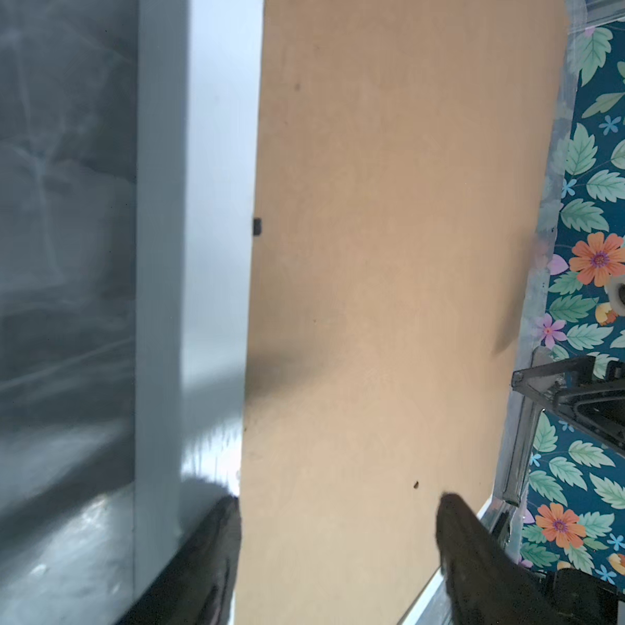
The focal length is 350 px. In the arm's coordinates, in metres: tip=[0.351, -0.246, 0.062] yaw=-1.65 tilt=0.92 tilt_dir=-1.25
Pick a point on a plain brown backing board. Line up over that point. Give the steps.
Plain brown backing board: pixel (410, 92)
Going straight down, the gripper lands at: (251, 465)
Offset right in the picture ≈ 0.073 m
Offset up in the picture ≈ 0.129 m
Picture right, in the arm's axes = (cos(yaw), sin(yaw)) = (cos(-1.65), sin(-1.65)) = (-0.079, -0.997)
Picture up, in the arm's axes = (-sin(yaw), cos(yaw)) = (0.997, -0.079)
Move = offset right * picture right + offset up * picture up = 0.073 * (-0.079, -0.997) + 0.129 * (0.997, -0.079) = (0.123, -0.083) m
New position = tip + move = (0.351, -0.246) + (0.123, -0.083) = (0.474, -0.329) m
Length of the move = sqrt(0.123^2 + (-0.083)^2) = 0.148 m
Lined up to begin with (within 0.02 m)? 0.148 >= 0.02, so no
